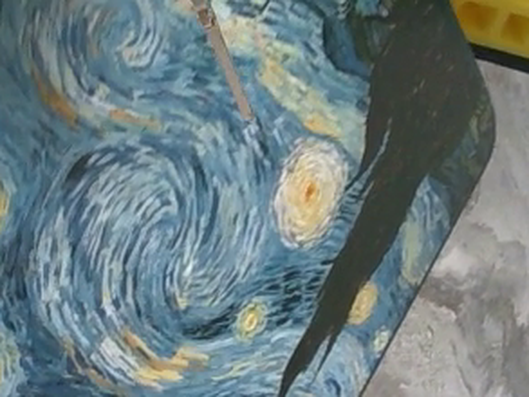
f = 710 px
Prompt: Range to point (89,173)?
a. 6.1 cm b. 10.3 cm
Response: b

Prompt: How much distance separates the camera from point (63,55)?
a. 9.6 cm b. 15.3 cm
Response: a

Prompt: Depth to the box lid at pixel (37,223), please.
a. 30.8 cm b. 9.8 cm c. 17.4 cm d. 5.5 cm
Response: b

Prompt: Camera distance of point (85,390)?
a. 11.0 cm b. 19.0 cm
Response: a

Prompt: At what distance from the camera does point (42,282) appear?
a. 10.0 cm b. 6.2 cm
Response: a

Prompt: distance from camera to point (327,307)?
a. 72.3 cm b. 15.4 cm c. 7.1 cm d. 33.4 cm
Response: b

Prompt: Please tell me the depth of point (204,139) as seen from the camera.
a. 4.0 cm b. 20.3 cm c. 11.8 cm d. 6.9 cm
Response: c

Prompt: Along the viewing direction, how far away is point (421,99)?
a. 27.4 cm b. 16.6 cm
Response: b

